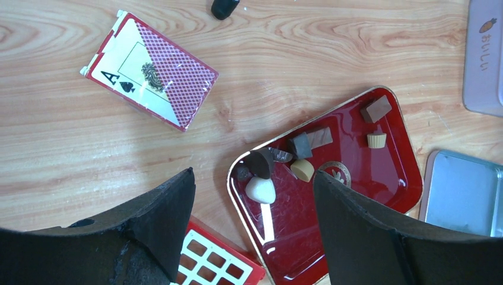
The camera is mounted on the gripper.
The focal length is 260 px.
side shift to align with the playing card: 3.8 inches left
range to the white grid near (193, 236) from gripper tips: 4.3 inches
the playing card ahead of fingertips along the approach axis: 4.2 inches
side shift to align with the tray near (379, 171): 6.4 inches right
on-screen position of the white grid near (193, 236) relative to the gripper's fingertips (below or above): below
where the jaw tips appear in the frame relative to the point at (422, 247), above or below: above
